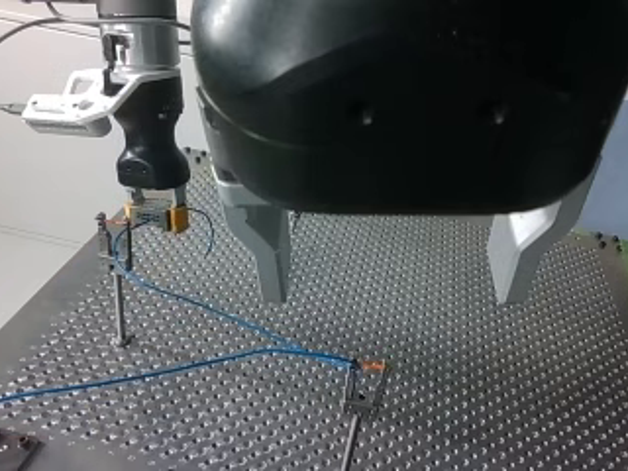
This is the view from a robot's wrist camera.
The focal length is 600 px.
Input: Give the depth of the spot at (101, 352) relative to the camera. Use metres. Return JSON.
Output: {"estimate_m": 0.686}
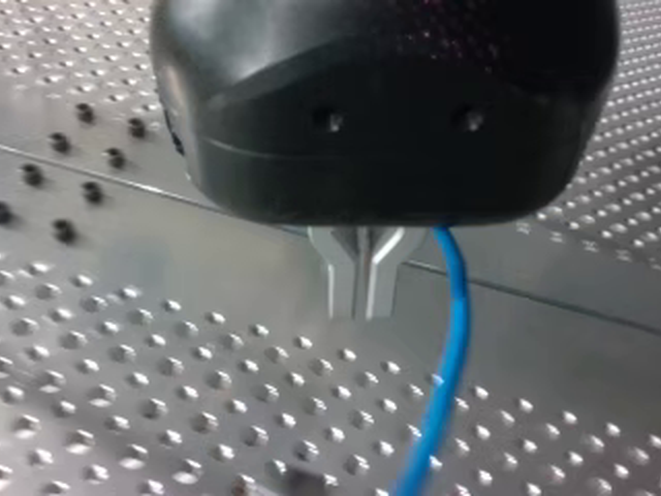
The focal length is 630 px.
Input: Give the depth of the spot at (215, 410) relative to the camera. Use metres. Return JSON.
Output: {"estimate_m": 0.242}
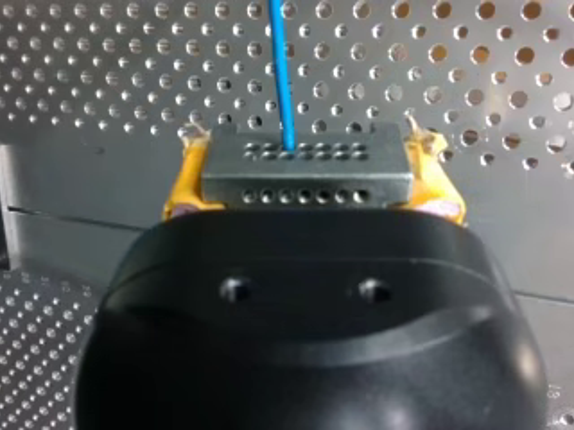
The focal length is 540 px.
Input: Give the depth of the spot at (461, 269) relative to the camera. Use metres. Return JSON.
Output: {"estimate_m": 0.082}
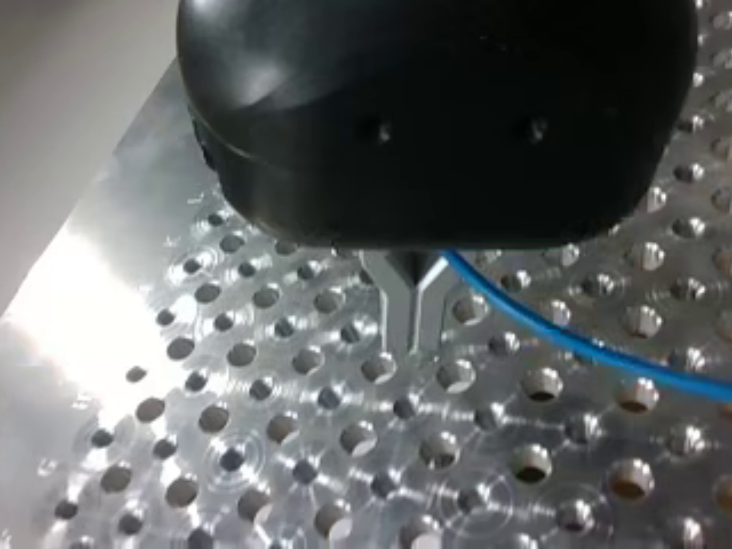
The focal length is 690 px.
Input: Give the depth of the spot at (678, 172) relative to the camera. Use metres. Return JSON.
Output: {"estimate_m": 0.192}
